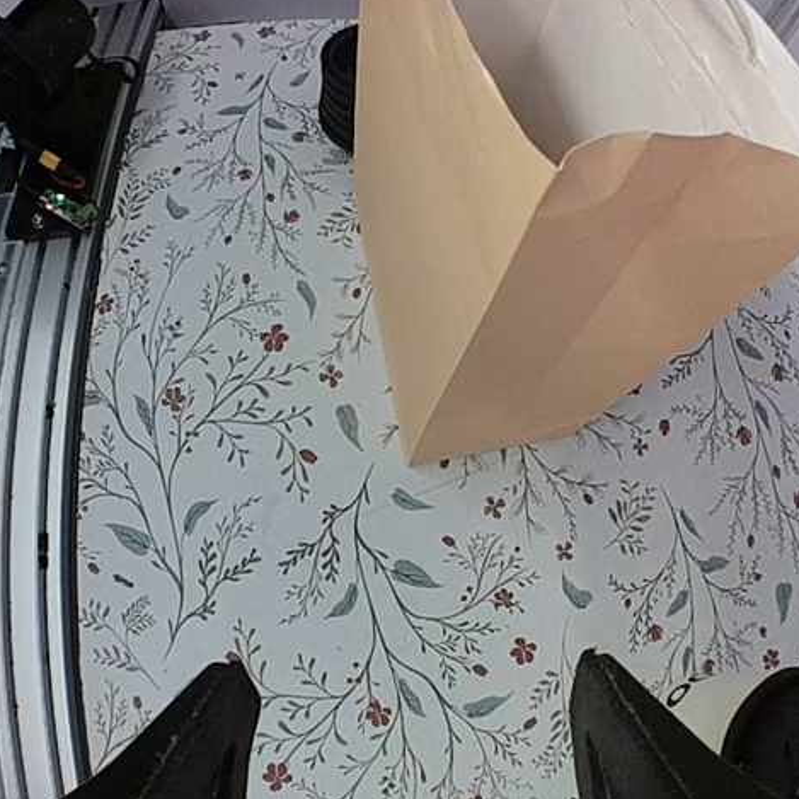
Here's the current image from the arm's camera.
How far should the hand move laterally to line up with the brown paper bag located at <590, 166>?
My estimate is 1.5 inches right.
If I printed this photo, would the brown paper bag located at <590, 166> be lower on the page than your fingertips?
No.
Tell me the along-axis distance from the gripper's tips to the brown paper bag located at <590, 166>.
The brown paper bag located at <590, 166> is 2.3 inches ahead.
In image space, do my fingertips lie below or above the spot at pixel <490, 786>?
The fingertips appear above the spot at pixel <490, 786> in the image.
